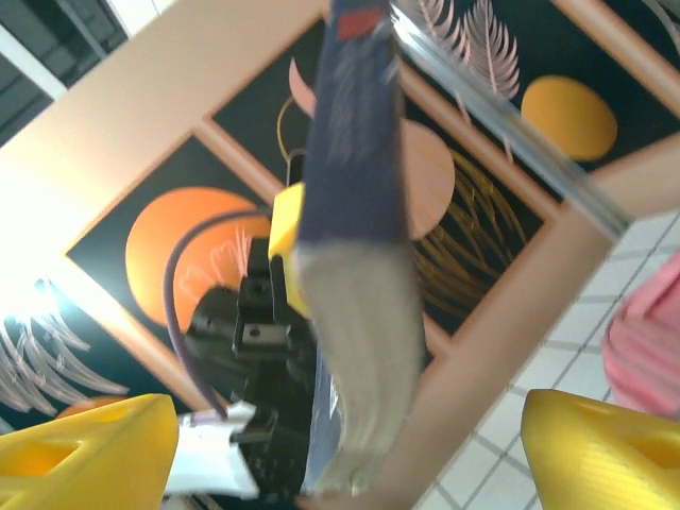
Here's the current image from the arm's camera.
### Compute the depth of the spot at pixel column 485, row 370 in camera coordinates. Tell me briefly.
Close to 771 millimeters.

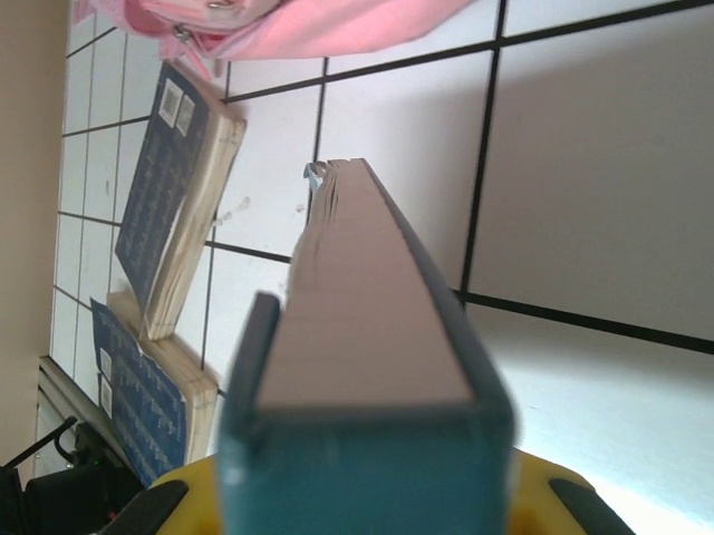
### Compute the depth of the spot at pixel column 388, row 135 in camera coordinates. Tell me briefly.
Close to 207 millimeters.

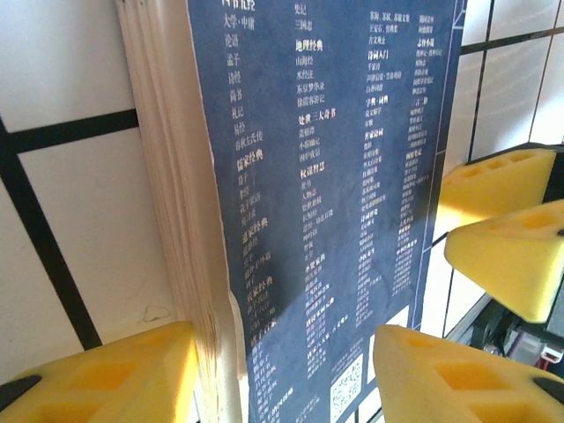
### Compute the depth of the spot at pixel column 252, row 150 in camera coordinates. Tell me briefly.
Close to 84 millimeters.

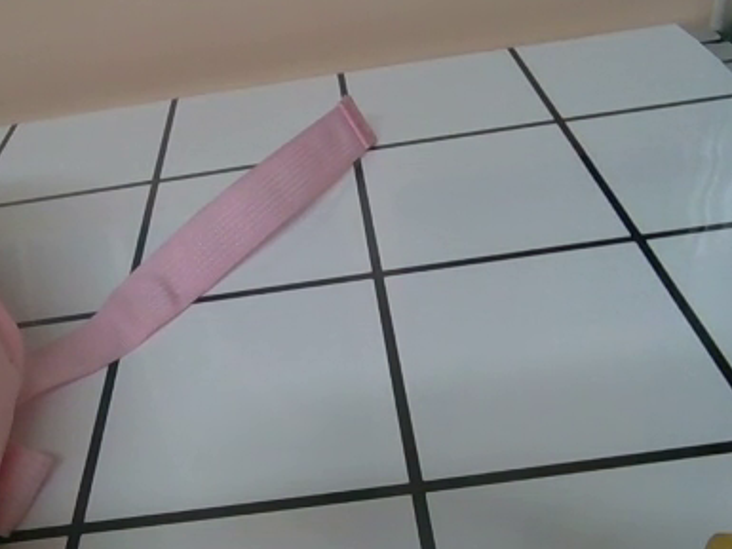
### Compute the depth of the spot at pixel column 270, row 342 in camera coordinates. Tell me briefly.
Close to 267 millimeters.

